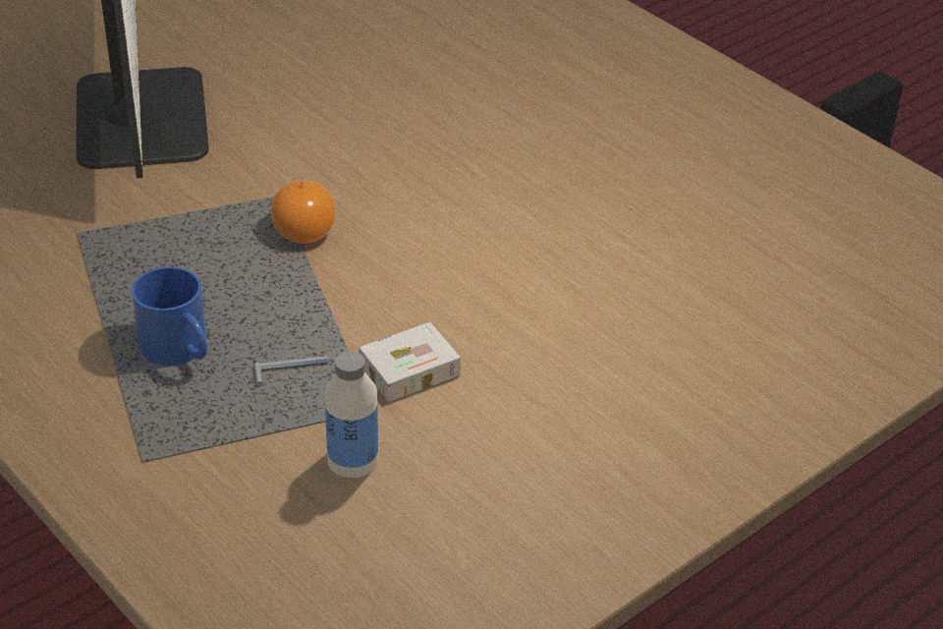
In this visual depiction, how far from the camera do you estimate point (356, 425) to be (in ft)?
5.63

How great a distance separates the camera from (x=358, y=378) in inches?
66.64

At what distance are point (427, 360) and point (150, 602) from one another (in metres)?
0.42

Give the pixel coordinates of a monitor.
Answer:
(160, 104)

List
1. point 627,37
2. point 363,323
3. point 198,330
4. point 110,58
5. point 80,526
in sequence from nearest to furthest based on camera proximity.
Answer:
point 80,526
point 198,330
point 363,323
point 110,58
point 627,37

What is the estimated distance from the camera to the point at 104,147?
7.195 feet

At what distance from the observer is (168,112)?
2.26 meters

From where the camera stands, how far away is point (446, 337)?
1.94 meters

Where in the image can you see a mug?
(170,315)

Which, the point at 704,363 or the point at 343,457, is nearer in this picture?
the point at 343,457

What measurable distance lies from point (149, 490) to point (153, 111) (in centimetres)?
69.4

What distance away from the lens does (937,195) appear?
217.2 cm

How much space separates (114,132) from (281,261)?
353 mm

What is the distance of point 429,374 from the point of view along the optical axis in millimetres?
1860

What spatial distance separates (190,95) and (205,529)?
78.8 centimetres

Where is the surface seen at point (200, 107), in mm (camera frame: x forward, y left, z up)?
(2270, 363, 278)

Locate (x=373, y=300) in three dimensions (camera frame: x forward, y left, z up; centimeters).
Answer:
(198.5, 11.5, 1.7)

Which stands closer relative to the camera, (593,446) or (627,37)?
(593,446)

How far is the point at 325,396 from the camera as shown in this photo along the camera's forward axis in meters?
1.71
